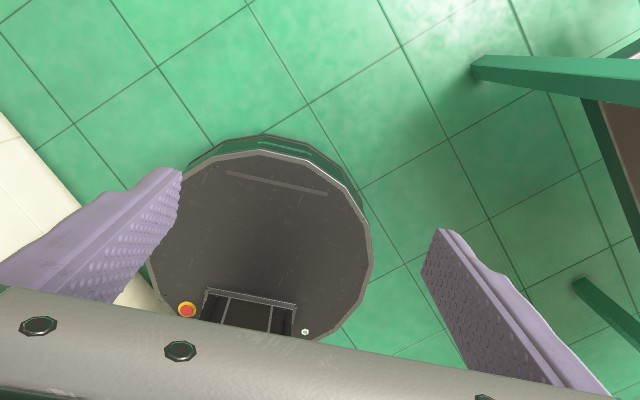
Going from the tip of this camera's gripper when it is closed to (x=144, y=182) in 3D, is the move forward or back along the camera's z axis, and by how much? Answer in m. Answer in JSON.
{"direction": "back", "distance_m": 0.032}

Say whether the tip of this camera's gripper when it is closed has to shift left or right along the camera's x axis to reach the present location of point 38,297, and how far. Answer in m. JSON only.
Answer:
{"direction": "left", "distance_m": 0.040}

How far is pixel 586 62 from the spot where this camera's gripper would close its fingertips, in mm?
749

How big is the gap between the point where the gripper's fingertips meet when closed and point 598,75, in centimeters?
67.1

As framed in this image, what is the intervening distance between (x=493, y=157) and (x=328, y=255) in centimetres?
59.5

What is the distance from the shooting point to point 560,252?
138.6 cm

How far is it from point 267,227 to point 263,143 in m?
0.210

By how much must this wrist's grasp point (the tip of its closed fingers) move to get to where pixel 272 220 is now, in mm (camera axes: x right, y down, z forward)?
(-113, 40, 870)

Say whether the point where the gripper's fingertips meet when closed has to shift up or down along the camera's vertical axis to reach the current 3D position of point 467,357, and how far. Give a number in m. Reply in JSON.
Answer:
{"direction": "down", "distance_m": 0.040}

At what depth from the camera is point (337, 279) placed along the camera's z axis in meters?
1.116

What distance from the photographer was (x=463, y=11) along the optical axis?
113.7cm

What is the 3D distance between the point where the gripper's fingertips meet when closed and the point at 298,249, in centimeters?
90.7

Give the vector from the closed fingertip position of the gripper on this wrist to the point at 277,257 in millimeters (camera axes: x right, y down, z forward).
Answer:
(-104, 137, 905)

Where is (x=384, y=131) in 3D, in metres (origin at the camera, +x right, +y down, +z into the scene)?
(0.188, -0.200, 1.240)

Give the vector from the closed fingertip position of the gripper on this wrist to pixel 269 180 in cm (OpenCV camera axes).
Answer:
(-11.6, -5.8, 83.4)

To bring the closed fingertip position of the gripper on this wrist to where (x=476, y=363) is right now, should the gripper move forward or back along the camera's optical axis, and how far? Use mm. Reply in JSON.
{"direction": "back", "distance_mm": 55}

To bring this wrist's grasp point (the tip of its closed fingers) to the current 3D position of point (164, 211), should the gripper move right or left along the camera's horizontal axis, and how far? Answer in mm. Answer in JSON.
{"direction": "left", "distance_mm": 53}

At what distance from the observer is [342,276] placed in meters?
1.113

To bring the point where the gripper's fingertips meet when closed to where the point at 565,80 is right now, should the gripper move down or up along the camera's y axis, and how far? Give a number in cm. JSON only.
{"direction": "up", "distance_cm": 22.2}

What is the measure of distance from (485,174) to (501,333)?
1259 millimetres
